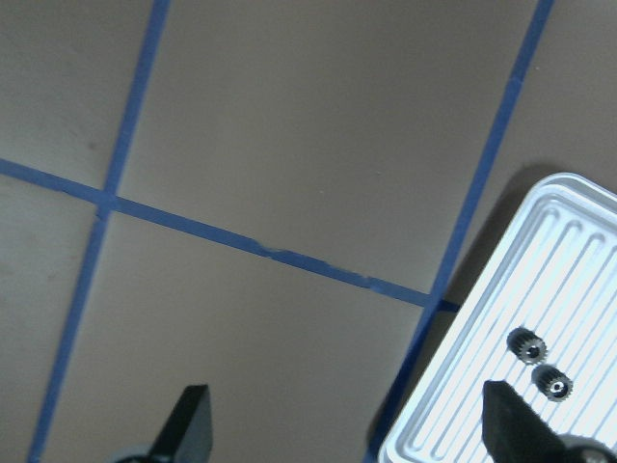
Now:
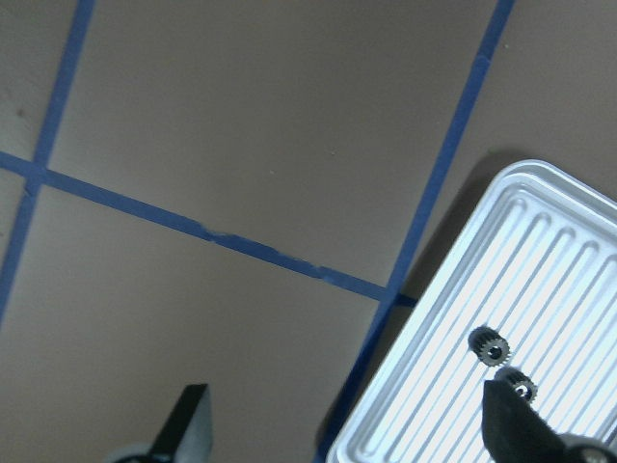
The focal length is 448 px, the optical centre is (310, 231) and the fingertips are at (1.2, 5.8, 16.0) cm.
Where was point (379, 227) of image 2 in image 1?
[422, 238]
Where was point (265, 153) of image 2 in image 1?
[315, 175]
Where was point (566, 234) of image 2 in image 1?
[596, 240]
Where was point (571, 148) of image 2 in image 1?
[599, 159]
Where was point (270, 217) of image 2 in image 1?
[321, 233]
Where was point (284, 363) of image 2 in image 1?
[336, 367]
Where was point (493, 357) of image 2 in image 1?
[532, 356]
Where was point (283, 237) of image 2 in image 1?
[333, 251]
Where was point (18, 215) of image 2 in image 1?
[90, 239]
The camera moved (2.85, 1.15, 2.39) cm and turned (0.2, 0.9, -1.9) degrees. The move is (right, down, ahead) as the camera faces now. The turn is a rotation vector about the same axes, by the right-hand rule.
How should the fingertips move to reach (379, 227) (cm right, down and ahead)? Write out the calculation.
In image 1: (422, 238)
Lens distortion: small
With the camera's turn undone = (422, 238) rotated by (-0.2, -0.9, 1.9) degrees = (414, 243)
Shift in x = 414 − 379 = 35 px
Pixels from centre = 414 − 310 = 104 px
Depth = (focal length × move right − pixels from centre × move ahead) ÷ shift = (448 × 2.85 − 104 × 2.39) ÷ 35 = (1276.8 − 248.56) ÷ 35 = 1028.24 ÷ 35 = 29.4 cm
Right of the camera = (x − centre x) × depth ÷ focal length = (379 − 310) × 29.4 ÷ 448 = 4.5 cm
Down from the camera = (y − centre y) × depth ÷ focal length = (227 − 231) × 29.4 ÷ 448 = -0.3 cm
Offset = (right, down, depth) − fingertips = (4.5, -0.3, 29.4) − (1.2, 5.8, 16.0) = (3.3, -6.1, 13.4) cm
Between the fingers? no
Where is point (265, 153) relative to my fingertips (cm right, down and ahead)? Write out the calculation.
In image 1: (315, 175)
Lens distortion: small
With the camera's turn undone = (315, 175) rotated by (-0.2, -0.9, 1.9) degrees = (310, 177)
Shift in x = 310 − 265 = 45 px
Pixels from centre = 310 − 310 = 0 px
Depth = (focal length × move right − pixels from centre × move ahead) ÷ shift = (448 × 2.85 − 0 × 2.39) ÷ 45 = (1276.8 − 0) ÷ 45 = 1276.8 ÷ 45 = 28.4 cm
Right of the camera = (x − centre x) × depth ÷ focal length = (265 − 310) × 28.4 ÷ 448 = -2.9 cm
Down from the camera = (y − centre y) × depth ÷ focal length = (153 − 231) × 28.4 ÷ 448 = -4.9 cm
Offset = (right, down, depth) − fingertips = (-2.9, -4.9, 28.4) − (1.2, 5.8, 16.0) = (-4.1, -10.7, 12.4) cm
Between the fingers? no
